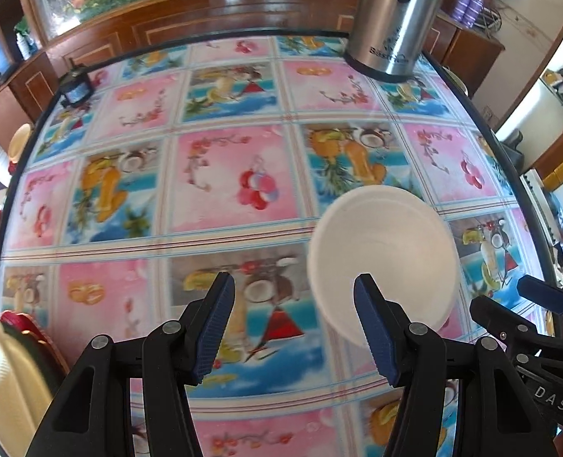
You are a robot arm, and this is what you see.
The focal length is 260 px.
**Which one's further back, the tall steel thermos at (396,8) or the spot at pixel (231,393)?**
the tall steel thermos at (396,8)

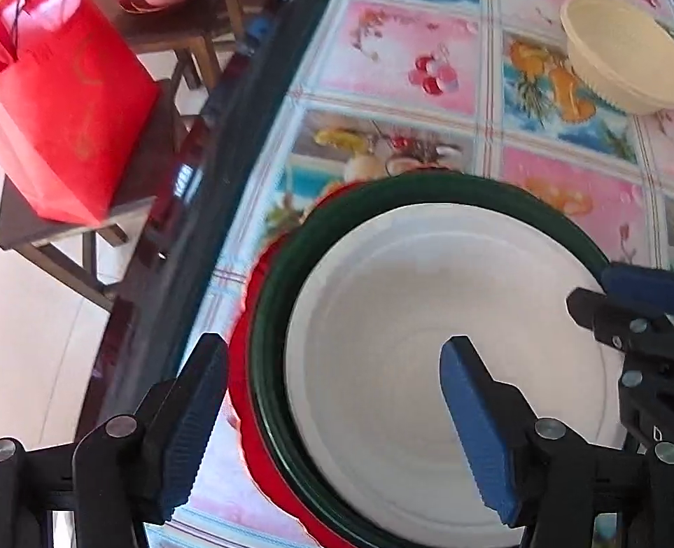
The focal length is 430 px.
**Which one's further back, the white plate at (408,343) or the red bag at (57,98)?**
the red bag

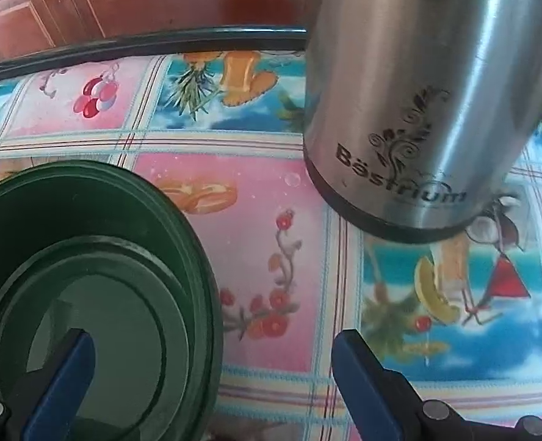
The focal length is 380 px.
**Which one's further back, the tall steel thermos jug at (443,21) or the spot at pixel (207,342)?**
the spot at pixel (207,342)

